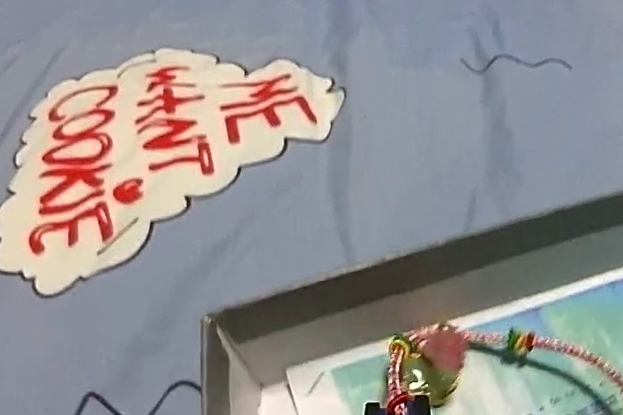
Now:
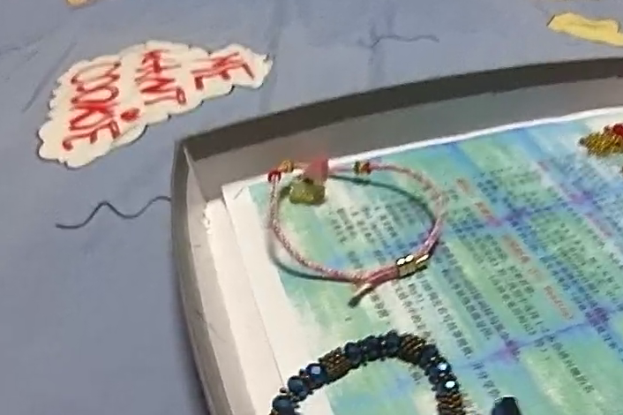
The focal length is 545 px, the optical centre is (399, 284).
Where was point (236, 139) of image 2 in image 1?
[313, 306]
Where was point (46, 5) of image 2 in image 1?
out of view
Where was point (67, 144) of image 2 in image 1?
[35, 242]
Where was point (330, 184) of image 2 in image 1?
[469, 365]
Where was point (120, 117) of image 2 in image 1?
[113, 196]
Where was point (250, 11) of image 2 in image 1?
[300, 4]
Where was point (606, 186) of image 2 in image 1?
out of view
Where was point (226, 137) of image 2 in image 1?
[293, 304]
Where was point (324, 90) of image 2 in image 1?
[428, 155]
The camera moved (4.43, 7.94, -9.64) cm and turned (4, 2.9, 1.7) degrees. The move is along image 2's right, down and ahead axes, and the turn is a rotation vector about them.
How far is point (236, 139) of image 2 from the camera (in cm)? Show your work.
Same point in image 1: (313, 306)
Lens distortion: too large to triangulate
Depth by eye: about 22.7 cm
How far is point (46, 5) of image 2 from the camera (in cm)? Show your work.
Same point in image 1: out of view, so can't triangulate
Depth by eye: about 43.7 cm
